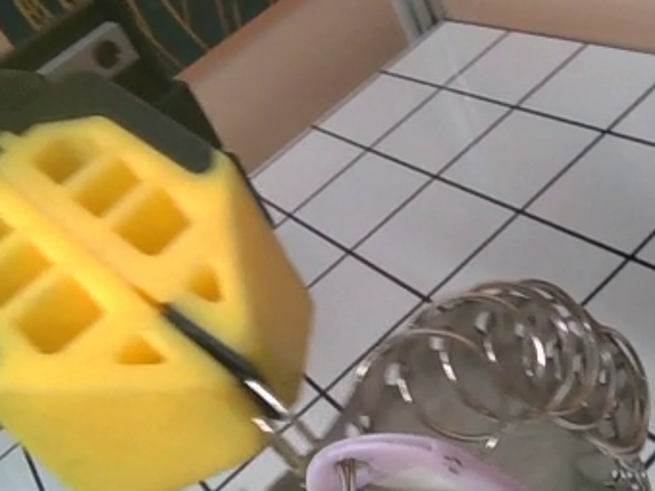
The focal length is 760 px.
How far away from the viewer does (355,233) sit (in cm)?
64.0

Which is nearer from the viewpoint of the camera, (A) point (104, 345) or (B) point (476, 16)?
(A) point (104, 345)

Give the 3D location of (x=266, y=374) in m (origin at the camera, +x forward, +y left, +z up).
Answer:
(0.100, 0.008, -0.017)

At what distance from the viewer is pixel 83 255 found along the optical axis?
11.1 centimetres

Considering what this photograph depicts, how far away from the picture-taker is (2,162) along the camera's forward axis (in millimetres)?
125

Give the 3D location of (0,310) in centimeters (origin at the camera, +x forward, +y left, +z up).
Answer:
(10.7, 4.6, -0.9)

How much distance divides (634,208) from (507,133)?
156 millimetres

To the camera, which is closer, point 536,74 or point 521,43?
point 536,74

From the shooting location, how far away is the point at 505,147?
0.636 metres

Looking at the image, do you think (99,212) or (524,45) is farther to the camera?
(524,45)

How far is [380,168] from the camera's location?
696 mm

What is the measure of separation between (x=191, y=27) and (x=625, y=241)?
1.567 ft

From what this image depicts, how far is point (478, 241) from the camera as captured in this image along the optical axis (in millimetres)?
568

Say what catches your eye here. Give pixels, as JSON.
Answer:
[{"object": "key", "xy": [415, 461]}]

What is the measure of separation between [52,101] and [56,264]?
3.7 centimetres

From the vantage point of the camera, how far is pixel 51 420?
10.2 cm

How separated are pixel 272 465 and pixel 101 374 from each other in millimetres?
417

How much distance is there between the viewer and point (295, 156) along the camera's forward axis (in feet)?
2.552
